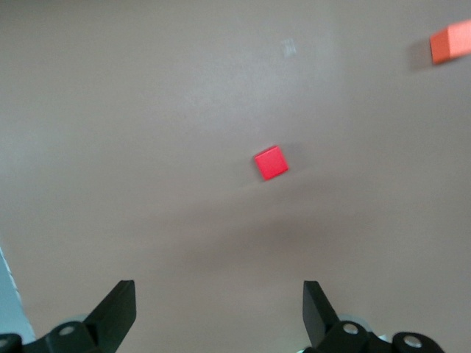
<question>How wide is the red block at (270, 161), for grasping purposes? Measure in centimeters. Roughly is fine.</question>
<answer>~5 centimeters</answer>
